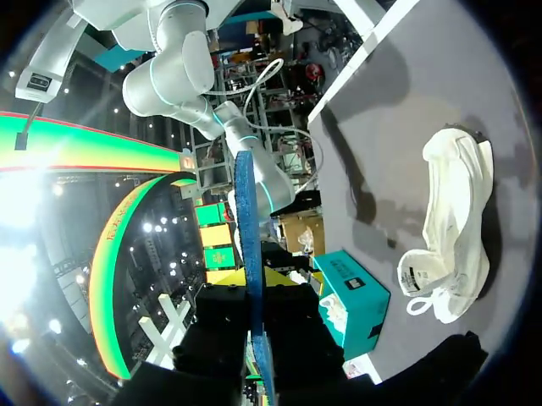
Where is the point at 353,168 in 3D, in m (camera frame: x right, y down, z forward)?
(0.293, -0.106, 0.528)

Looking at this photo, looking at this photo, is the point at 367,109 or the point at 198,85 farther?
the point at 367,109

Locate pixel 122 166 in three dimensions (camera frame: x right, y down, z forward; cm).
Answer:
(-388.6, -96.6, 374.8)

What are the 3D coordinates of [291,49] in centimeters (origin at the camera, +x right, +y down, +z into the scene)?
(49.9, -269.3, 230.0)

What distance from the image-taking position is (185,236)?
707.3 cm

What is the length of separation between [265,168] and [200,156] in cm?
195.2

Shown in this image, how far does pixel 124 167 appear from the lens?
3.829 m

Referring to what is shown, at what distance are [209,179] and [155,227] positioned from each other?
458.7 cm

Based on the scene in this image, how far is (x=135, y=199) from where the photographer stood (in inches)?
163.08

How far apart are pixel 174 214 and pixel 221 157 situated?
5415mm

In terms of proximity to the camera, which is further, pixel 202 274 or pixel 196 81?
pixel 202 274

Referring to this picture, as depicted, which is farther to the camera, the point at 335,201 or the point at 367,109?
the point at 335,201

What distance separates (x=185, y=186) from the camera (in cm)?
710.9

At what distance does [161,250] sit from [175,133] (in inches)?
190.79

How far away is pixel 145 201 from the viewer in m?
4.407

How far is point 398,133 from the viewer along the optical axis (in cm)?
27.8

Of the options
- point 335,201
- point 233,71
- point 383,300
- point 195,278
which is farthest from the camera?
point 195,278

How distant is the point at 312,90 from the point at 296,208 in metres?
1.768

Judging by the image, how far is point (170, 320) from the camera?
436.2 cm

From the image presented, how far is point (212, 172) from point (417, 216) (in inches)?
86.45

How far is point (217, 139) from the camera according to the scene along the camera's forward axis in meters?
2.152

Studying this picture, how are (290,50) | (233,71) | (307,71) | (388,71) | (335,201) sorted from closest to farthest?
(388,71) → (335,201) → (307,71) → (233,71) → (290,50)
